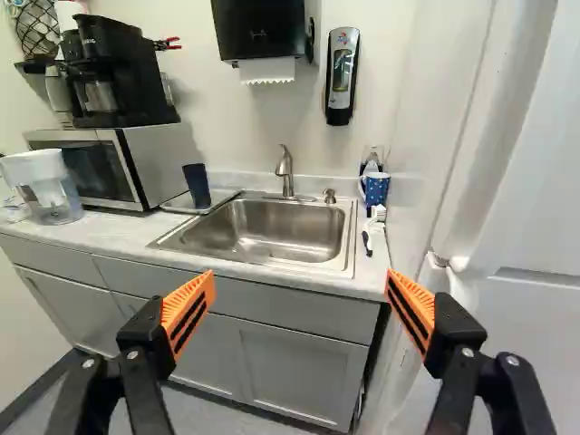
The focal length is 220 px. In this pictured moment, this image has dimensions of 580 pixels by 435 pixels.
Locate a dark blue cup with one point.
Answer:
(197,186)

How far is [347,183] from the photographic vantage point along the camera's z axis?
975mm

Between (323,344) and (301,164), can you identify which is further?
(301,164)

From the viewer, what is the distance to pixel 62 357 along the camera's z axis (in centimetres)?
109.1

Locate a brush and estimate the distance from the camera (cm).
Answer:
[371,237], 66.9 cm

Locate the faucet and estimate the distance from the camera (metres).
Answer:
[286,170], 0.909 metres

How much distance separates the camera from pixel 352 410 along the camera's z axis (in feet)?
2.443

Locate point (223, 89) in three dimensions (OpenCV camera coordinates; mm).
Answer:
(-328, -610, 945)

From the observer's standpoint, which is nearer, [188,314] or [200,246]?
[188,314]

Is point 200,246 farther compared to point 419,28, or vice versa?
point 200,246

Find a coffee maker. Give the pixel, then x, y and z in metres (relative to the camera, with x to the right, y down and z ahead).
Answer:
(113, 67), at (-0.640, -0.557, 0.727)

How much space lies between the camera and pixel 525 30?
0.523ft

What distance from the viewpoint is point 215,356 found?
80.9 centimetres

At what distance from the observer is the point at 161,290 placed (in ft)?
2.234

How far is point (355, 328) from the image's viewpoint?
55.2 cm

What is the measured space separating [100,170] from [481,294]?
1.129m

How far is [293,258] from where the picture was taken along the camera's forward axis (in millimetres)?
667

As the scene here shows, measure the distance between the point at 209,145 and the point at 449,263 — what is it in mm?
1124

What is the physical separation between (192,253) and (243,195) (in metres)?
0.468

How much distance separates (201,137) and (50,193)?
0.614 metres

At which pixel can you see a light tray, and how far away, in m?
(176,205), 0.904 m

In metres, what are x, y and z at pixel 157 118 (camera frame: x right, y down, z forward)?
(-0.558, -0.434, 0.848)

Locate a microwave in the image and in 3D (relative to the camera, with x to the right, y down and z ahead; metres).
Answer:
[153,163], at (-0.554, -0.245, 0.824)
